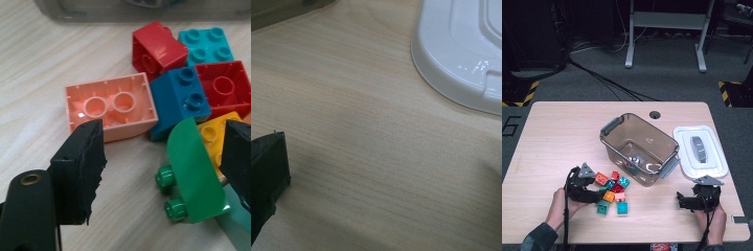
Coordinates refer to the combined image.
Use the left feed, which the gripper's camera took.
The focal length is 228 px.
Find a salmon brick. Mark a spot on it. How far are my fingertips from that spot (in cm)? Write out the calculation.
Where the fingertips would meet: pixel (163, 140), depth ≈ 11.4 cm
Salmon brick: pixel (109, 105), depth ≈ 13.2 cm
Ahead = object depth - fingertip depth = 13.2 - 11.4 = 1.8 cm
Right of the fingertips ≈ -3.0 cm
Down from the fingertips ≈ -1.9 cm
Distance = √(ahead² + right² + down²) = √(1.8² + (-3.0)² + (-1.9)²) = 4.0 cm
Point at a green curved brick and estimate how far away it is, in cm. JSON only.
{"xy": [191, 173], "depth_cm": 10.7}
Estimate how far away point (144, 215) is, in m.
0.13
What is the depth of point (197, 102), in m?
0.12
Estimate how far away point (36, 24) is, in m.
0.18
